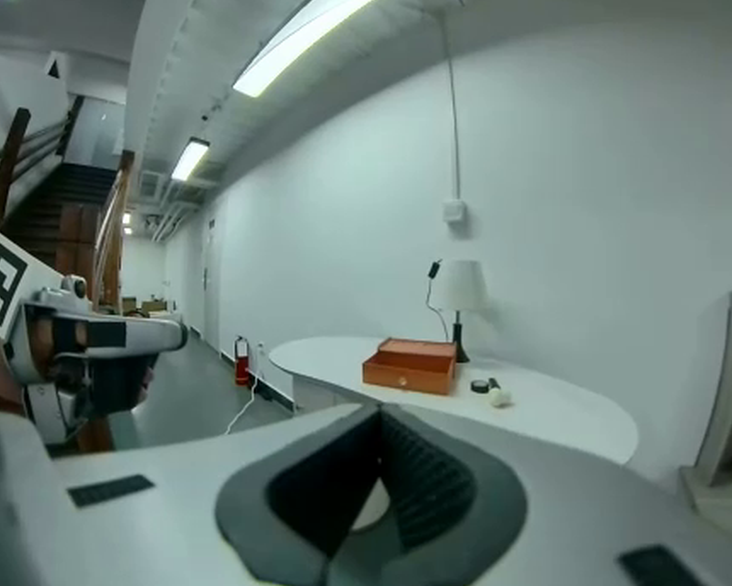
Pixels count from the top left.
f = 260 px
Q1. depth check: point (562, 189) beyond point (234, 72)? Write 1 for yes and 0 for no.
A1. 0

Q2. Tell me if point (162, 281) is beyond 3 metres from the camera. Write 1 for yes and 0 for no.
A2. 1

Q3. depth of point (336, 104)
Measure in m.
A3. 1.58

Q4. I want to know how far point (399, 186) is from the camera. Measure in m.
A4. 1.23

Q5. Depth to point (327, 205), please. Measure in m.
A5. 1.60

